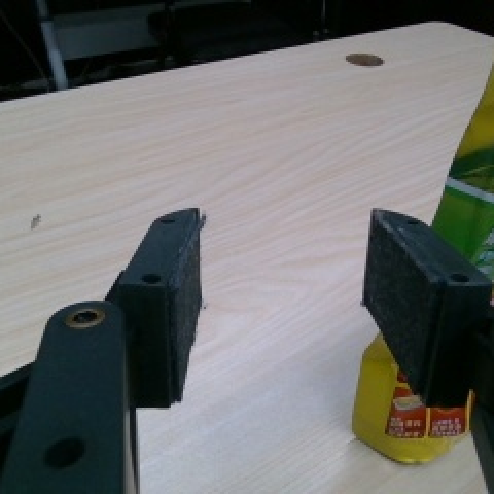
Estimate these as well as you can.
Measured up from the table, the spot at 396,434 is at 2.2 cm.
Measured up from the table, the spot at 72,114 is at 0.0 cm.
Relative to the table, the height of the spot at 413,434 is 2.4 cm.
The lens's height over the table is 19.9 cm.
